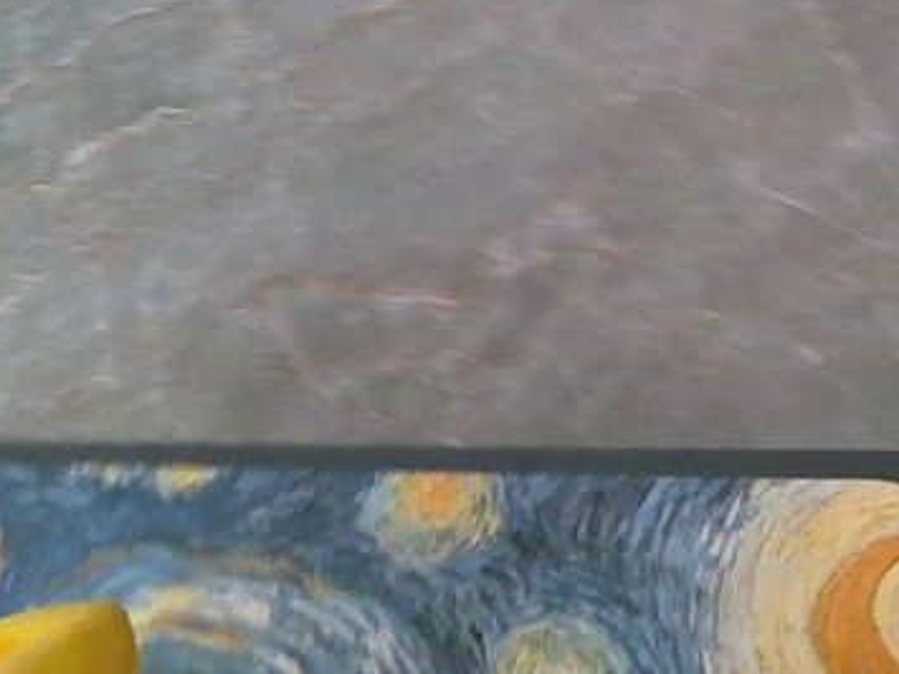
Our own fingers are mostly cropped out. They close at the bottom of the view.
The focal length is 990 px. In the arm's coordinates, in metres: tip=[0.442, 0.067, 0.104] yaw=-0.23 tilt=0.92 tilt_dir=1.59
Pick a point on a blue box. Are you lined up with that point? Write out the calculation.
Blue box: at (528, 670)
Going straight down, the gripper lands at: (643, 664)
Error right in the picture ≈ -0.013 m
Error up in the picture ≈ 0.000 m
Picture right, in the arm's axes = (cos(yaw), sin(yaw)) = (cos(-0.23), sin(-0.23)) = (0.974, -0.228)
Picture up, in the arm's axes = (-sin(yaw), cos(yaw)) = (0.228, 0.974)
Move = error right × picture right + error up × picture up = -0.013 × (0.974, -0.228) + 0.000 × (0.228, 0.974) = (-0.013, 0.003) m
Goal = tip + move = (0.442, 0.067) + (-0.013, 0.003) = (0.429, 0.070) m
Distance to move = √((-0.013)² + 0.003²) = 0.013 m
Lined up (within 0.02 m)? 0.013 < 0.02, so yes
